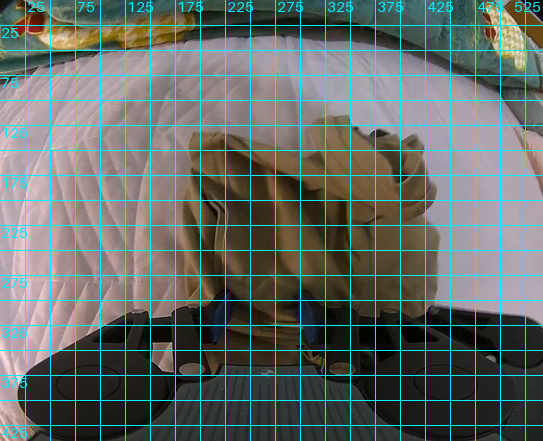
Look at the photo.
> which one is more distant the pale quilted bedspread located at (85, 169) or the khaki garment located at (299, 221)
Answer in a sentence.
In terms of distance to the camera, between the pale quilted bedspread located at (85, 169) and the khaki garment located at (299, 221) the larger belongs to the pale quilted bedspread.
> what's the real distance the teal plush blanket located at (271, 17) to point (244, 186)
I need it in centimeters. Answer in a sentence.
The segment joining the teal plush blanket located at (271, 17) and point (244, 186) has a length of 26.8 centimeters.
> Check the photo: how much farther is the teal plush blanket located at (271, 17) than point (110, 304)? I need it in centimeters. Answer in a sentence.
The teal plush blanket located at (271, 17) sits deeper in the scene than point (110, 304), by 10.0 centimeters.
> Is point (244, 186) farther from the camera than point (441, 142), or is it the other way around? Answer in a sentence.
Checking point (244, 186) against point (441, 142), the farther from the camera turns out to be point (441, 142).
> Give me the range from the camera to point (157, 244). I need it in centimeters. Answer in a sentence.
The camera is separated from point (157, 244) by 15.8 centimeters.
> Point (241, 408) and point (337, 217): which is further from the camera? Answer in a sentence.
Between point (241, 408) and point (337, 217), the greater distance from the camera belongs to point (337, 217).
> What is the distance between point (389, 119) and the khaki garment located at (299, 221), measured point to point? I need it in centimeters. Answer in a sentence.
The actual distance between point (389, 119) and the khaki garment located at (299, 221) is close to 21.5 centimeters.
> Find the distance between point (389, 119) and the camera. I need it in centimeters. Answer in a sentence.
In camera coordinates, point (389, 119) has a depth of 25.3 centimeters.
